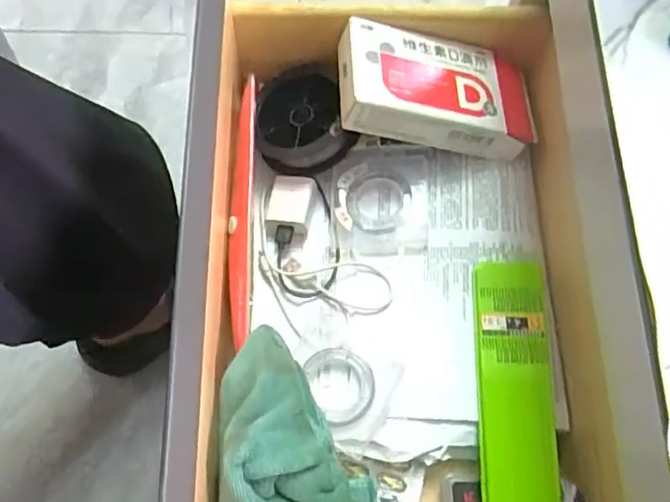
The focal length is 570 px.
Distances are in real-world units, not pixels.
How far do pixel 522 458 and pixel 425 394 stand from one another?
0.073 metres

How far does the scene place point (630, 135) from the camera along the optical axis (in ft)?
0.899

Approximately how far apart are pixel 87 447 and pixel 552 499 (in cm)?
49.0

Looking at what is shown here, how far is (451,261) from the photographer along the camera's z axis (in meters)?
0.429

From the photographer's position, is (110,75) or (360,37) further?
(110,75)

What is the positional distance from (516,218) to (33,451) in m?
0.559

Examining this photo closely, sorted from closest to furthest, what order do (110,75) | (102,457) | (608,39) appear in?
1. (608,39)
2. (102,457)
3. (110,75)

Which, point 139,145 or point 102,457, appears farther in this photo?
point 102,457

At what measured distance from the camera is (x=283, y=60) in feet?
1.534

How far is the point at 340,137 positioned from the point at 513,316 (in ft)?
0.592

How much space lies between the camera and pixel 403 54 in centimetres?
43.3

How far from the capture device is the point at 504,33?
17.57 inches

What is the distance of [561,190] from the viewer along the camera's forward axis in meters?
0.420

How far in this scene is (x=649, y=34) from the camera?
0.301 meters

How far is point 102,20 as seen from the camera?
2.646 feet

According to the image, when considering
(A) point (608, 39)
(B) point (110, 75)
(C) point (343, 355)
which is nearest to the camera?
(A) point (608, 39)

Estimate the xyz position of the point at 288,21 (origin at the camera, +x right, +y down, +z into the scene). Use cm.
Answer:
(-3.4, -17.0, 42.9)

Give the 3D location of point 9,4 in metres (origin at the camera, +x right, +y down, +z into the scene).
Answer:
(-0.454, -0.344, 0.793)

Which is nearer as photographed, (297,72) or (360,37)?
(360,37)

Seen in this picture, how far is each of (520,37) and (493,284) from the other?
191 mm

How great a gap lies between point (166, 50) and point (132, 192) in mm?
441

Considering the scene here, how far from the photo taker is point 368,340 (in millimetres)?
413

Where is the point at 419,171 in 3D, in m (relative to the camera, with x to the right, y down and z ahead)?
(0.067, -0.063, 0.458)
